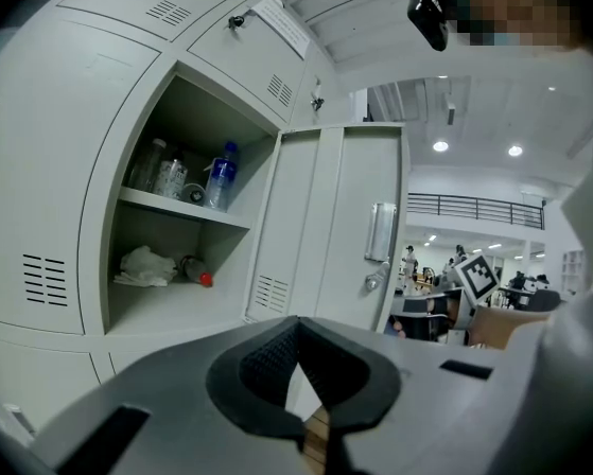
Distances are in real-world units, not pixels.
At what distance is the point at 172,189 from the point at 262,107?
0.278 m

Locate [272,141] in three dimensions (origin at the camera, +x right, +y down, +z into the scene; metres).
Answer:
(-0.062, -0.245, 0.370)

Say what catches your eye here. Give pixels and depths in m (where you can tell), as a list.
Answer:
- water bottle (222, 175)
- red-capped bottle (202, 279): 0.412 m
- white cloth (145, 266)

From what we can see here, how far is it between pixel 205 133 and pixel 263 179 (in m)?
0.231

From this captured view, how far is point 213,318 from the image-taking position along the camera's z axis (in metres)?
0.281

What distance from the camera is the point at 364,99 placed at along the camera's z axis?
208.8cm

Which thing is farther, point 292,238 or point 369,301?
point 292,238

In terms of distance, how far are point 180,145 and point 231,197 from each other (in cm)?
21.1

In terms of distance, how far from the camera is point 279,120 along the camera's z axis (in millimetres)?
313

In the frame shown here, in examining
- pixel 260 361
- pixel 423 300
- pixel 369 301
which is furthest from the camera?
pixel 369 301

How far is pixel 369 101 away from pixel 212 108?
4844 mm

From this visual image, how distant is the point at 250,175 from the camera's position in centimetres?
40.2

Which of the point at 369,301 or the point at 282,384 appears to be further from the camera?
the point at 369,301

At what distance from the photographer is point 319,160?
28.7cm

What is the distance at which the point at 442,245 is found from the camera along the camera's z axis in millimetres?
4560

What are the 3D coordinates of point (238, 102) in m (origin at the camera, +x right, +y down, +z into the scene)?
(-0.111, -0.258, 0.241)

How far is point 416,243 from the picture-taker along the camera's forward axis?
517.1cm

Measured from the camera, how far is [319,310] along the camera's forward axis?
0.877 ft
